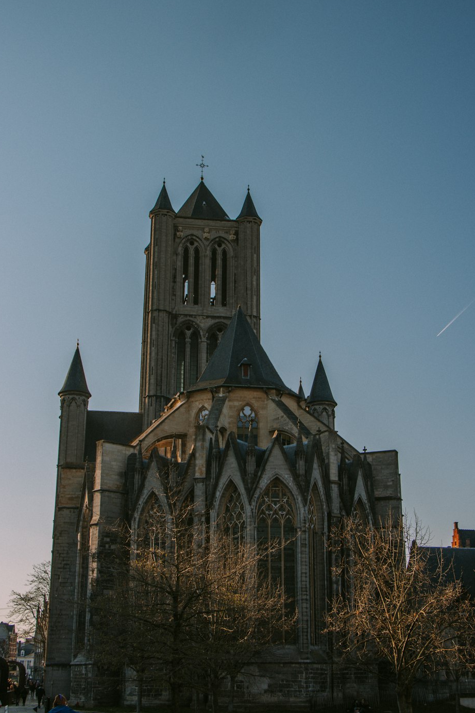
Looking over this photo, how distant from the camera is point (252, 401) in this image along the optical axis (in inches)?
1735

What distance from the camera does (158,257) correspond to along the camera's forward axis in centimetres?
6415

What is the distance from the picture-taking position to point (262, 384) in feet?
146

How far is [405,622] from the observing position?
75.6 feet

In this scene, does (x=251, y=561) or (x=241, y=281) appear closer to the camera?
(x=251, y=561)

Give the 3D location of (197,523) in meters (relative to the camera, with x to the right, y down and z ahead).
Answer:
(-1.68, 7.01, 36.53)

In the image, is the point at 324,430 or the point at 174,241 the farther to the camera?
the point at 174,241

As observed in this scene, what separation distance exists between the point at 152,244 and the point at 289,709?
39660mm

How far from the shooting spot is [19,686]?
43.8m

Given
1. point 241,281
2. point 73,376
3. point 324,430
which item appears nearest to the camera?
point 324,430

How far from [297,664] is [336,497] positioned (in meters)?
7.39

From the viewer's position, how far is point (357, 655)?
3150cm

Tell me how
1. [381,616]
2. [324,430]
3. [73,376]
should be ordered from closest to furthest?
[381,616]
[324,430]
[73,376]

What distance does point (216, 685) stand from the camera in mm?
23966

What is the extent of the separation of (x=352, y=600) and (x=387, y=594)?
10417mm

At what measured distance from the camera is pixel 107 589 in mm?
38160

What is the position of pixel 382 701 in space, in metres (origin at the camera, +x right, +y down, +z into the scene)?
(6.20, 14.78, 37.16)

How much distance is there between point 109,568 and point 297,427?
1126cm

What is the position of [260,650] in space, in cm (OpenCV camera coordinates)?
(84, 1052, 3101)

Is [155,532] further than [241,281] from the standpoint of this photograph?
No

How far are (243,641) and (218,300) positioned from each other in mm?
40274

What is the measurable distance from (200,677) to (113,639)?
4.85 metres

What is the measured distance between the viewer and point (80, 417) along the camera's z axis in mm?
52980
